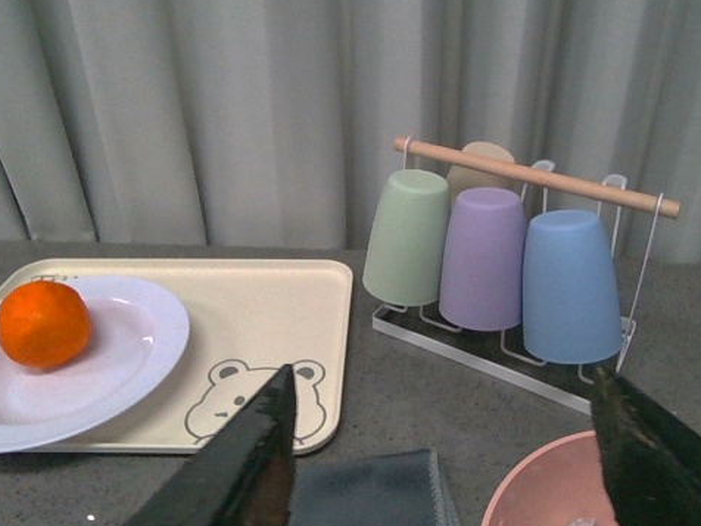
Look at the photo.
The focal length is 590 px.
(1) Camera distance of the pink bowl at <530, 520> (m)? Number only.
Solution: 0.339
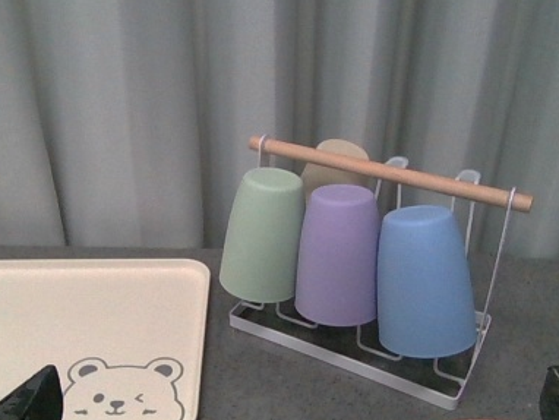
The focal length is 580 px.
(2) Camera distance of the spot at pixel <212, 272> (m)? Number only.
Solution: 0.670
